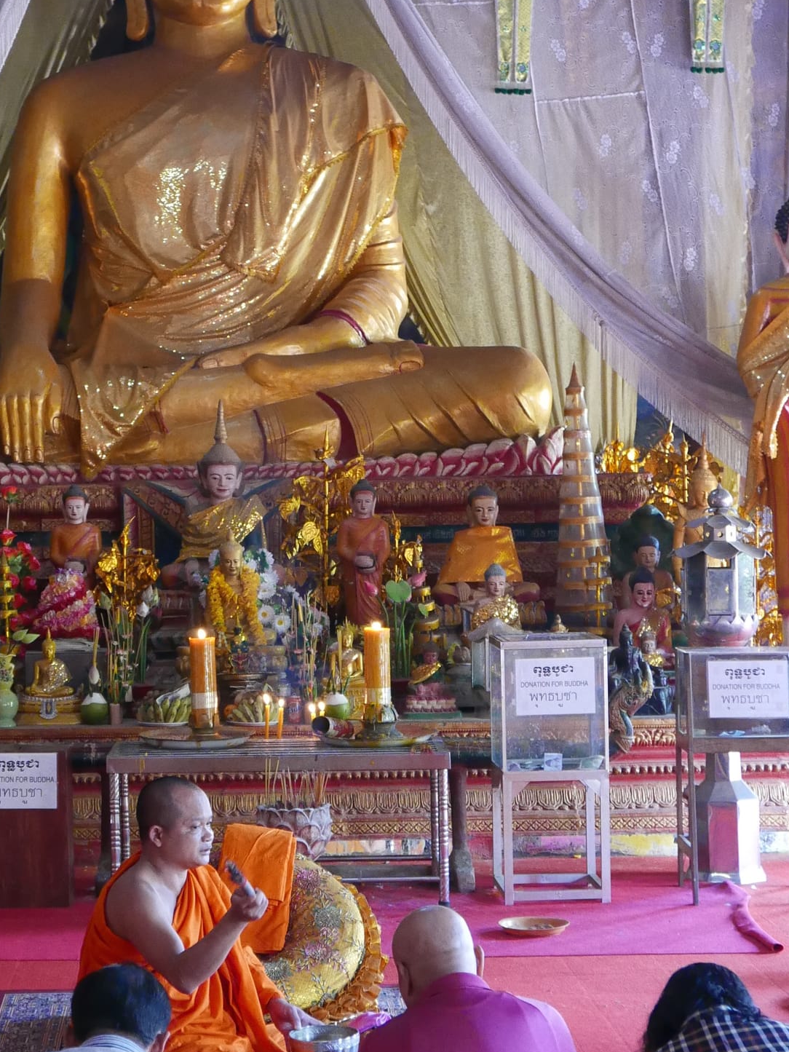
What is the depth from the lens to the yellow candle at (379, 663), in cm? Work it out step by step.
Edge pixels: (376, 620), (378, 706)
Actual size across the line of sight ≈ 31.5 cm
Apparent size = √((378 - 376)² + (706 - 620)²) = 86 px
Focal length ≈ 1940 px
Depth = focal length × actual size / apparent size = 1940 × 31.5 / 86 = 710.6 cm
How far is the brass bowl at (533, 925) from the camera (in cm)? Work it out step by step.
Edge pixels: (496, 926), (568, 926)
Actual size across the line of sight ≈ 23.8 cm
Apparent size = 568 - 496 = 72 px
Depth = focal length × actual size / apparent size = 1940 × 23.8 / 72 = 641.3 cm
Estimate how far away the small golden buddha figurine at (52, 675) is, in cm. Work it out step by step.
Edge pixels: (47, 635), (47, 724)
Actual size across the line of sight ≈ 37.0 cm
Apparent size = 724 - 635 = 89 px
Depth = focal length × actual size / apparent size = 1940 × 37.0 / 89 = 806.5 cm
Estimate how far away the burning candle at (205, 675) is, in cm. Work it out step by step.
Edge pixels: (202, 626), (203, 736)
Actual size across the line of sight ≈ 40.0 cm
Apparent size = √((203 - 202)² + (736 - 626)²) = 110 px
Depth = focal length × actual size / apparent size = 1940 × 40.0 / 110 = 705.5 cm
